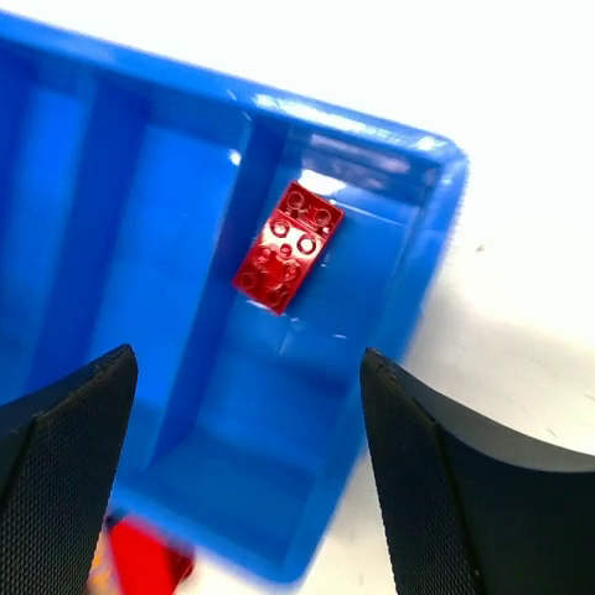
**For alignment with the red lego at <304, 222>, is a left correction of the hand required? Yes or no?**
No.

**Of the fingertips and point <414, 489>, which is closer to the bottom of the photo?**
Point <414, 489>.

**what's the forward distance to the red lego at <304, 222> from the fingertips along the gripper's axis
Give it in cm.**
About 11.5 centimetres.

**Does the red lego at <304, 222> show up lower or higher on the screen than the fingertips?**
Higher.

